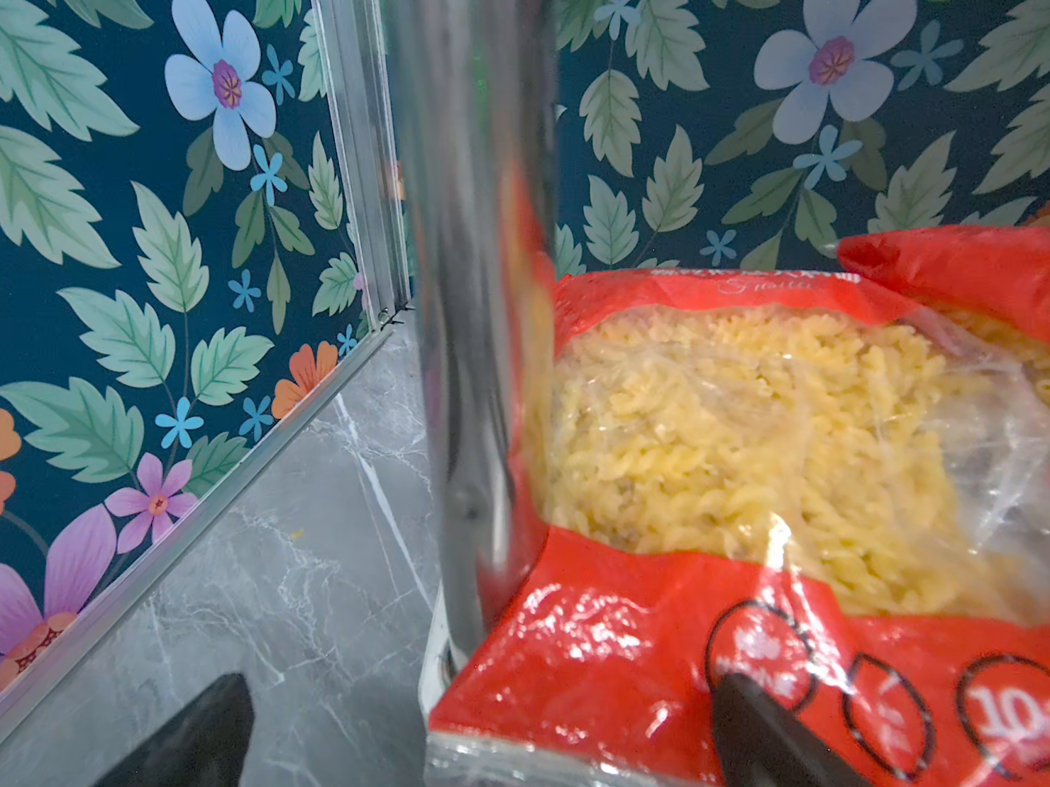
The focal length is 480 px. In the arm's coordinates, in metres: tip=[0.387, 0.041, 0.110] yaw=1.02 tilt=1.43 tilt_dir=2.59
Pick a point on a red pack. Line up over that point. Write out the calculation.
Red pack: at (1021, 734)
Going straight down, the gripper lands at: (482, 705)
Gap right in the picture ≈ 0.098 m
Gap up in the picture ≈ -0.008 m
Picture right, in the arm's axes = (cos(yaw), sin(yaw)) = (cos(1.02), sin(1.02)) = (0.523, 0.852)
Picture up, in the arm's axes = (-sin(yaw), cos(yaw)) = (-0.852, 0.523)
Move = gap right × picture right + gap up × picture up = 0.098 × (0.523, 0.852) + (-0.008) × (-0.852, 0.523) = (0.058, 0.079) m
New position = tip + move = (0.387, 0.041) + (0.058, 0.079) = (0.445, 0.120) m
Length of the move = √(0.058² + 0.079²) = 0.098 m
Lined up before moving (within 0.02 m)? 0.098 ≥ 0.02, so no
